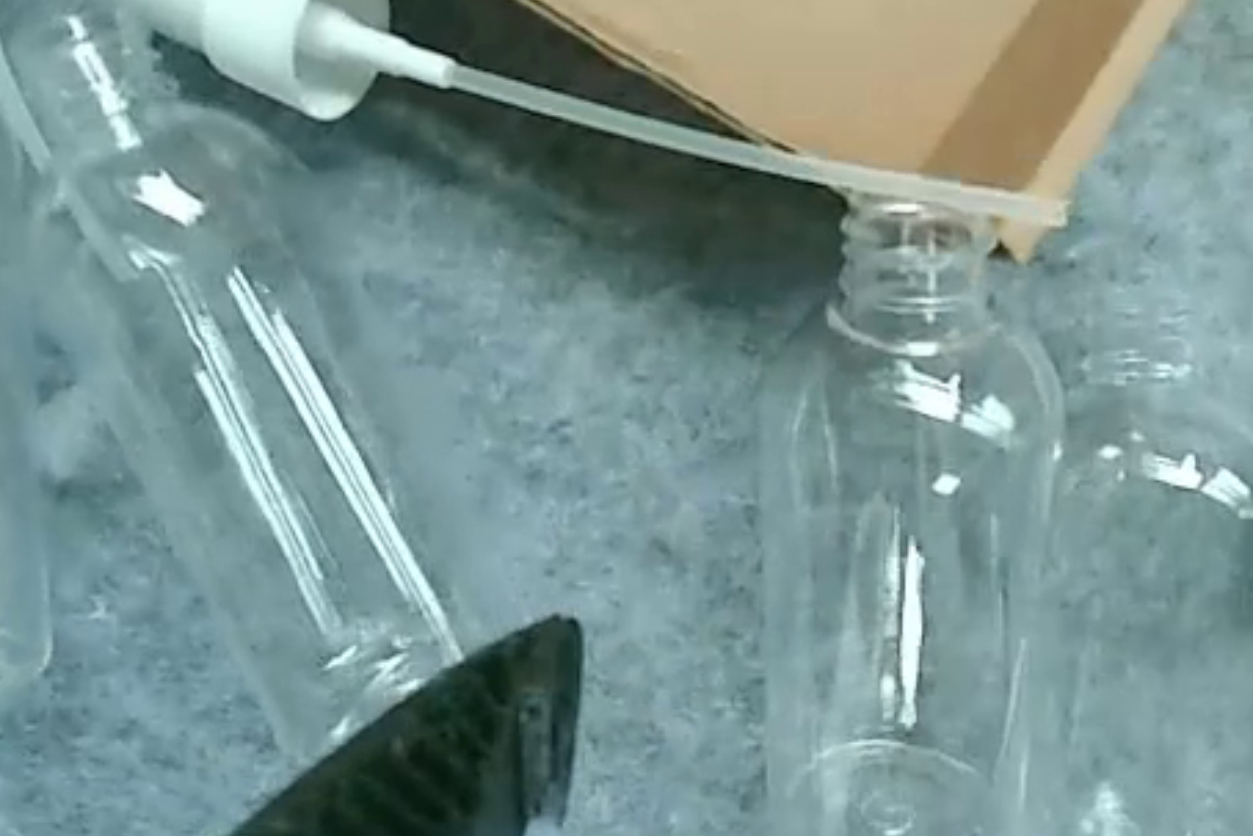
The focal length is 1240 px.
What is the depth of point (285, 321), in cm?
20.6
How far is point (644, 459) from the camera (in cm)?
21.3
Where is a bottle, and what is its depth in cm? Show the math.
Location: (912, 412)
Edge pixels: (763, 542), (1031, 578)
Apparent span = √((1031 − 763)² + (578 − 542)²) = 270 px
Actual span ≈ 4.8 cm
Distance from the camera = focal length × actual span / apparent span = 1240 × 4.8 / 270 = 22.0 cm
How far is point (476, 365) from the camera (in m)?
0.21
